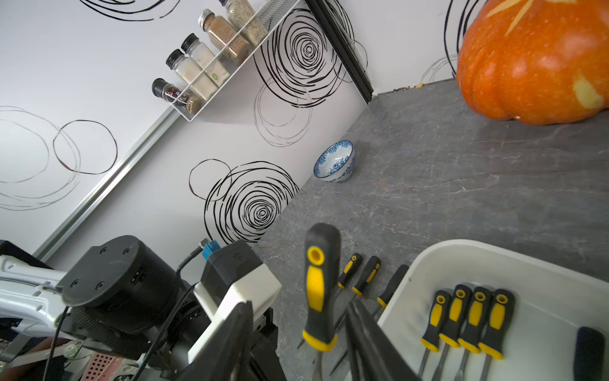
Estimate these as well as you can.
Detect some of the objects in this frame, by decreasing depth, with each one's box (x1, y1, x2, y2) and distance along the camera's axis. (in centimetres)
blue and white bowl: [313, 140, 356, 183]; 57.7 cm
glass spice jar: [152, 78, 204, 116]; 48.7 cm
glass spice jar: [199, 9, 252, 66]; 48.5 cm
glass spice jar: [181, 33, 230, 88]; 47.1 cm
glass spice jar: [166, 49, 218, 101]; 46.4 cm
white plastic tray: [379, 240, 609, 381]; 24.4 cm

